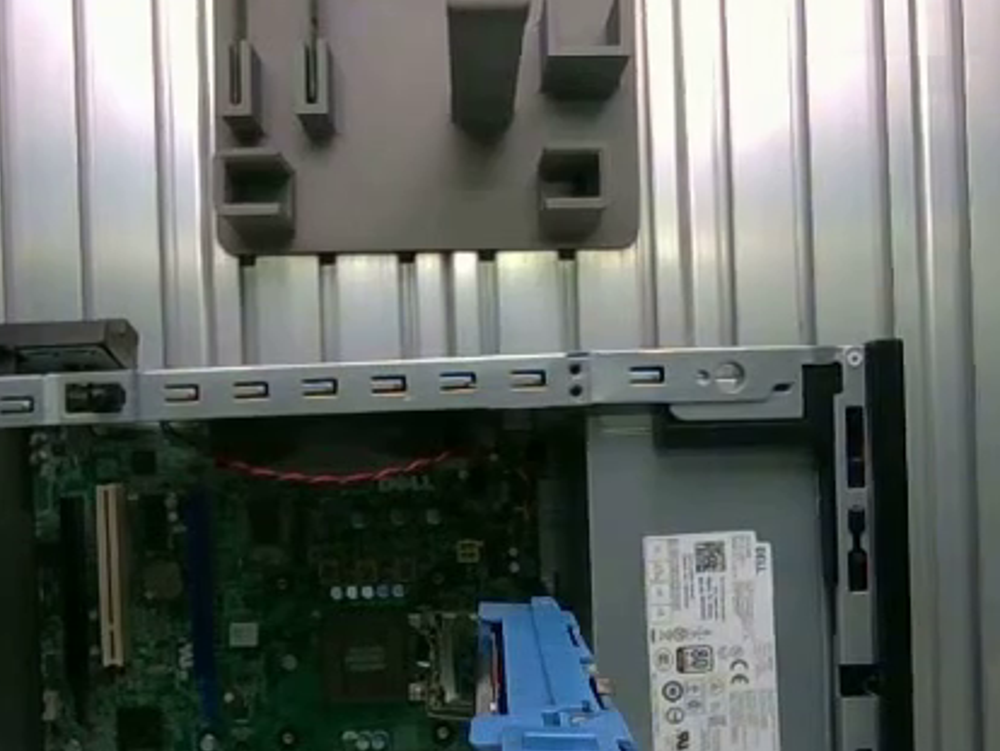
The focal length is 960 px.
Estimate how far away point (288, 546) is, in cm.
46.0
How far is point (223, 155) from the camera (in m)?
0.43
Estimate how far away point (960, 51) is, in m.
0.47
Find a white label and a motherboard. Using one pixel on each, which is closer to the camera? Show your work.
White label: pixel (706, 580), depth ≈ 31.8 cm
Motherboard: pixel (259, 624), depth ≈ 46.0 cm
Compare the depths: 31.8 < 46.0
Closer to the camera: white label
